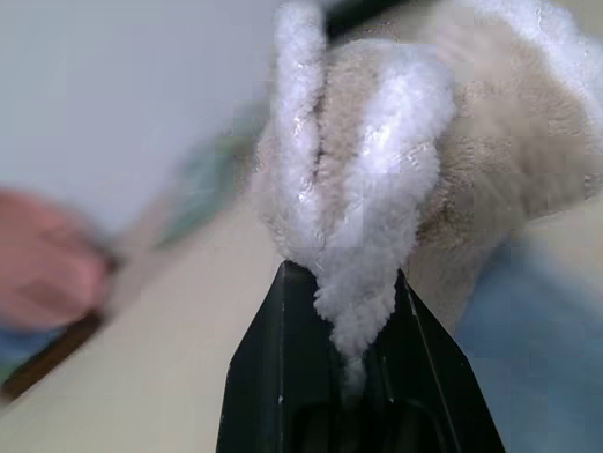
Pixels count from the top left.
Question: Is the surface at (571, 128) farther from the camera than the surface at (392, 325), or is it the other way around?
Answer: The more distant is the surface at (571, 128).

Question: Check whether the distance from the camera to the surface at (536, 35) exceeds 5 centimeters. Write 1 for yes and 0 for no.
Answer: 1

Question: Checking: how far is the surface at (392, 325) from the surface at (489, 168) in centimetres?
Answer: About 4.8 centimeters apart.

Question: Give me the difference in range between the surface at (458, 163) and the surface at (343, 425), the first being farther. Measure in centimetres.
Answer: 2.9 centimeters more distance.

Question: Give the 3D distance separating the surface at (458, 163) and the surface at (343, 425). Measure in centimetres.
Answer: roughly 5.7 centimeters

